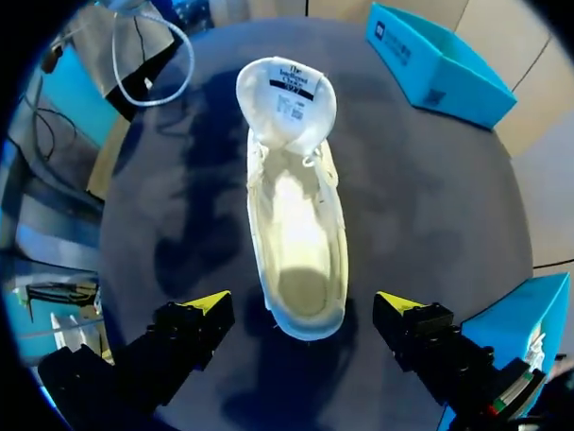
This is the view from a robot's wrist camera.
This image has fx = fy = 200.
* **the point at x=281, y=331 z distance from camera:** 212 millimetres
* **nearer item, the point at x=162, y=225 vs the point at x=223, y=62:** the point at x=162, y=225
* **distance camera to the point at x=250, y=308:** 222 millimetres
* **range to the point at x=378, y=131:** 280 millimetres
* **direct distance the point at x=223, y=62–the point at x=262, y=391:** 660 millimetres
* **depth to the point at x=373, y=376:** 182 millimetres
